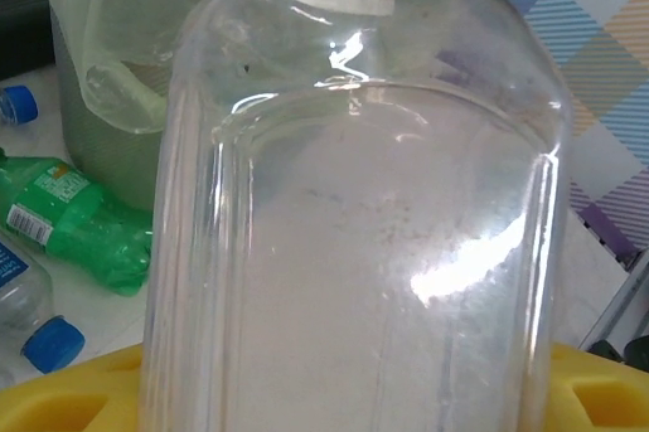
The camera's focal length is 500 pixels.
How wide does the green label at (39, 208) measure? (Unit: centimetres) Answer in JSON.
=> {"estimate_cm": 3.0}
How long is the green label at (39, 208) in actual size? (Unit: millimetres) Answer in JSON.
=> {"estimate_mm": 54}
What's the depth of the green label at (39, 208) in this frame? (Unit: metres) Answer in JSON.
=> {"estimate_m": 0.332}
